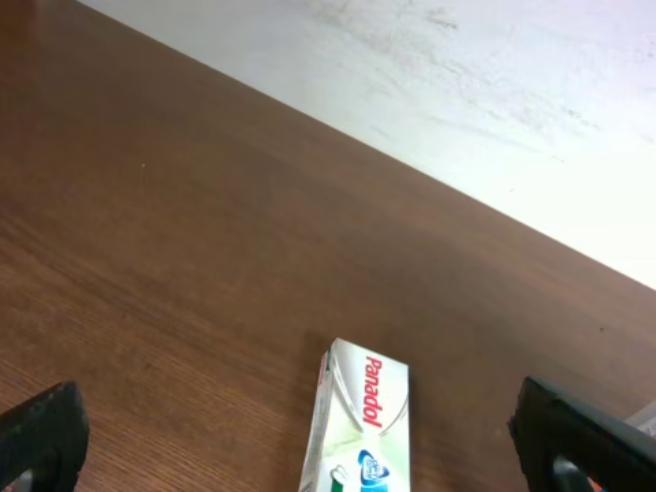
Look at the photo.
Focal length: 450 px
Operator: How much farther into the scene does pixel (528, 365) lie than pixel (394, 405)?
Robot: about 12.4cm
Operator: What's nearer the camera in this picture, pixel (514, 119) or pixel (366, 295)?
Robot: pixel (366, 295)
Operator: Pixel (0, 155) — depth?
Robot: about 32.3cm
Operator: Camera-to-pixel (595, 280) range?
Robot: about 56.4cm
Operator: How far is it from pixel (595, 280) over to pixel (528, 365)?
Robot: about 24.8cm
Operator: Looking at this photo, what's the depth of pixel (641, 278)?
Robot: about 61.1cm
